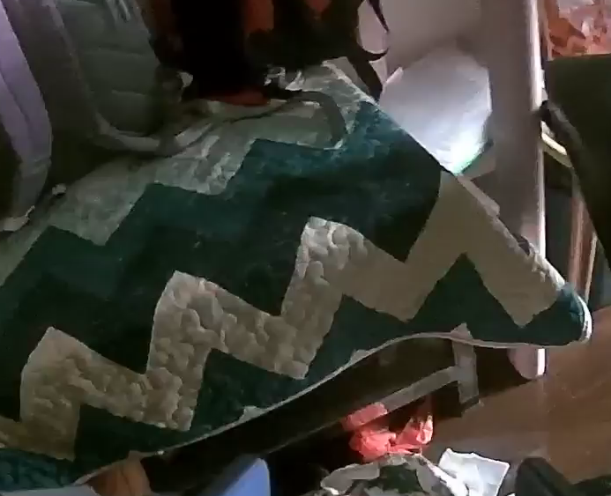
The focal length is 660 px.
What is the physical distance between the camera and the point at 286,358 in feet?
2.261

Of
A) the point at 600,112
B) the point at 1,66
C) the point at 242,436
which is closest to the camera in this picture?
the point at 600,112

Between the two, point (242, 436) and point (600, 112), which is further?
point (242, 436)

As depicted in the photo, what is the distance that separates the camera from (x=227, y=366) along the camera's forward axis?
66.6 centimetres

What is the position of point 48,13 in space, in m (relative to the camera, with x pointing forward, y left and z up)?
(0.694, 0.305, 0.276)

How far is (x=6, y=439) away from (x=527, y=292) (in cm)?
59.0

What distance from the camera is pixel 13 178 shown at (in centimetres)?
76.1

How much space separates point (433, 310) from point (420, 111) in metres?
0.354

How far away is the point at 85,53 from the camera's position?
2.501 ft

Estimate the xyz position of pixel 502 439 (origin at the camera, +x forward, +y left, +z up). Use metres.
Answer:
(0.830, -0.263, -0.257)

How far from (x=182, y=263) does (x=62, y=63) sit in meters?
0.301

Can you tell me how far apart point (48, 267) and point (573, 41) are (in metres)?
0.920

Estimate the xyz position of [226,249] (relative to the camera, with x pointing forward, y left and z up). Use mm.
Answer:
(664, 81, -1)

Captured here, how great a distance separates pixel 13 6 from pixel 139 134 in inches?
10.09

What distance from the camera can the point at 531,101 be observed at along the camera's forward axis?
63.2cm

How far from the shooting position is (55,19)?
700 mm

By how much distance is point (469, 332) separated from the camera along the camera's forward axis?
2.483ft

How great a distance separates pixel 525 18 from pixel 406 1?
0.498 meters

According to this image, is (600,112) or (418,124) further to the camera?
(418,124)

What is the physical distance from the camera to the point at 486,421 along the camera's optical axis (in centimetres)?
86.0

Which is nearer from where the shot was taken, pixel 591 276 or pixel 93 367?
pixel 93 367

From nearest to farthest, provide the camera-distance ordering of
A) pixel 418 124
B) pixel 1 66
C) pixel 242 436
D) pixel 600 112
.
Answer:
1. pixel 600 112
2. pixel 1 66
3. pixel 242 436
4. pixel 418 124

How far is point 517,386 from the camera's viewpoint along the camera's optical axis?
888 mm
